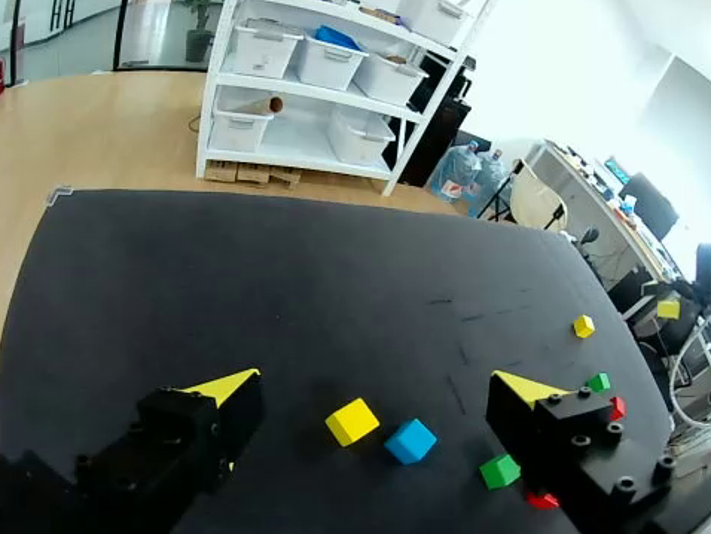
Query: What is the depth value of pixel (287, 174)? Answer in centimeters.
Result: 160.4 centimeters
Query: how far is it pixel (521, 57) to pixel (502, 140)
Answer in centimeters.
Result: 76.4 centimeters
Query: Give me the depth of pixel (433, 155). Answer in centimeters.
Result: 193.1 centimeters
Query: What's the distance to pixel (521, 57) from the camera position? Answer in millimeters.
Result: 1689 millimeters
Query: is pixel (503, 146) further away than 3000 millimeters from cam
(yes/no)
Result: no
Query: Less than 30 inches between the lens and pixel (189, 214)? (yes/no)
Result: yes
